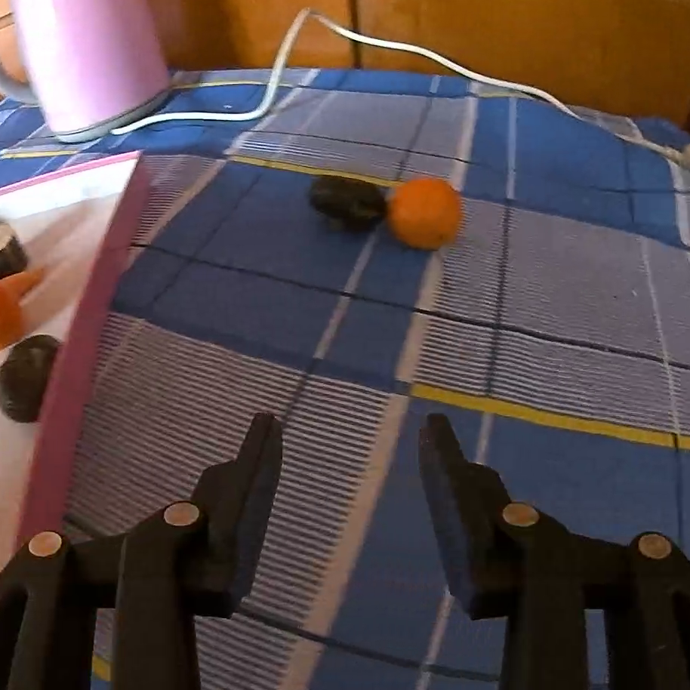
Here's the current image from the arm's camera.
The dark fruit at pixel (347, 202) measures 28 mm across.
Based on the photo, the length of the dark fruit at pixel (347, 202) is estimated at 45 mm.
In this image, the depth of the tray at pixel (88, 319) is roughly 197 mm.
